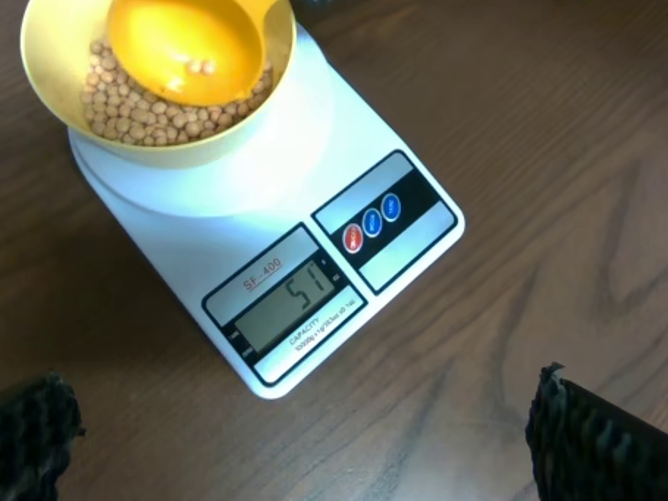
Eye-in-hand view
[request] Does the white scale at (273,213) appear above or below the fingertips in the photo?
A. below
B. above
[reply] B. above
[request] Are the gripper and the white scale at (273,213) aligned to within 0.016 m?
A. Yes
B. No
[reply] B. No
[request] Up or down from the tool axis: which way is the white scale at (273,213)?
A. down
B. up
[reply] A. down
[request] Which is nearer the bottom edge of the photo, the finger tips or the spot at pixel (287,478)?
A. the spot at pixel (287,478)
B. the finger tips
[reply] A. the spot at pixel (287,478)
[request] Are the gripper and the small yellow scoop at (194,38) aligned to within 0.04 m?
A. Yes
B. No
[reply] B. No
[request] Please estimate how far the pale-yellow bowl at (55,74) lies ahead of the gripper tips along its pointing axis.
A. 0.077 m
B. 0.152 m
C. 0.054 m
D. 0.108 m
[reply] B. 0.152 m
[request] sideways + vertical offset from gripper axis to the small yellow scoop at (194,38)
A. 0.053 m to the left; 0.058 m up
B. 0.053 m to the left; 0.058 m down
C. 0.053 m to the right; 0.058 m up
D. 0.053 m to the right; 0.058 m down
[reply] A. 0.053 m to the left; 0.058 m up
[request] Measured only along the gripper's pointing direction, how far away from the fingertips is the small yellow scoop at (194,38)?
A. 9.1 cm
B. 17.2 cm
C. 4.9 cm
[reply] B. 17.2 cm
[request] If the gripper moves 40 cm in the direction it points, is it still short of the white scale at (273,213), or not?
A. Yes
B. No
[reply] B. No
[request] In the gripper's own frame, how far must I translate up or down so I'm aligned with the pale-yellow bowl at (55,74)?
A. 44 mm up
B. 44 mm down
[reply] A. 44 mm up
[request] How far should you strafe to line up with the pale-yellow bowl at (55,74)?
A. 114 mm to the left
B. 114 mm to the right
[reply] A. 114 mm to the left
